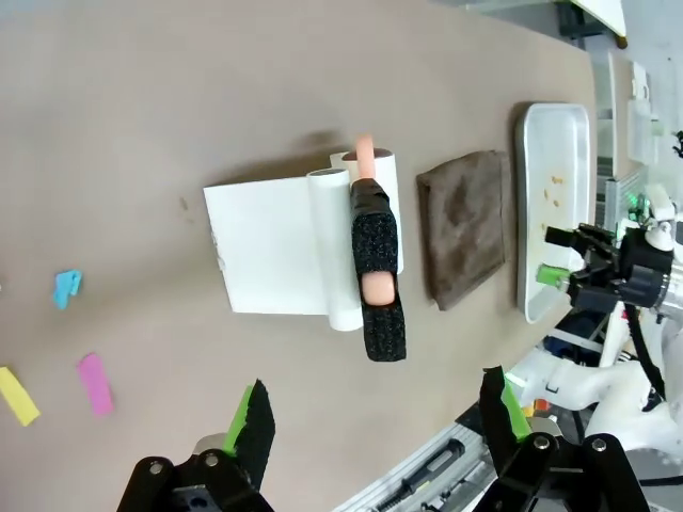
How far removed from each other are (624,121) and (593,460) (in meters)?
2.074

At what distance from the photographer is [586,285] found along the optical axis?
1.233 ft

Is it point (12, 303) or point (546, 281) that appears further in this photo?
point (546, 281)

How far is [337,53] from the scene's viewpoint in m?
0.309

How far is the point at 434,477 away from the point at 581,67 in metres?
0.992

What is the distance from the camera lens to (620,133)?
4.728 feet

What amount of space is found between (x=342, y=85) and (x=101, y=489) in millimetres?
423

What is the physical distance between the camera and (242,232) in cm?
27.1

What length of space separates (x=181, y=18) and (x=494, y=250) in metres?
0.452

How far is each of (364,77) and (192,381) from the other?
309 mm

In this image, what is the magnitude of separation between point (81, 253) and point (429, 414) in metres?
0.481

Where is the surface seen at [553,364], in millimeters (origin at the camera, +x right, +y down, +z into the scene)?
(518, 250, 829)

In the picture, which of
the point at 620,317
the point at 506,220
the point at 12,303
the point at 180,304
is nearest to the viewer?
the point at 12,303

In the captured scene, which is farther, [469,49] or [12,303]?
[469,49]

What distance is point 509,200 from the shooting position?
520 mm

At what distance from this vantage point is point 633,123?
58.46 inches

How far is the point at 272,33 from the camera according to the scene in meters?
0.269

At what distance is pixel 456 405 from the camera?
56.2 cm

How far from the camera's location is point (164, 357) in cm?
27.7

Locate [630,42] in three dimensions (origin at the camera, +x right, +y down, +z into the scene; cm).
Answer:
(246.9, -188.3, 224.3)

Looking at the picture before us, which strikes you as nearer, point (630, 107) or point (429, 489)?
point (429, 489)

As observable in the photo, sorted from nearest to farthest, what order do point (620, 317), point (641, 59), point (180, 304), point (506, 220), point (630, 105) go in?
point (180, 304) → point (506, 220) → point (630, 105) → point (620, 317) → point (641, 59)

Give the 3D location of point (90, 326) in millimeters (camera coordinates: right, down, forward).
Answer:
(-181, 47, 236)
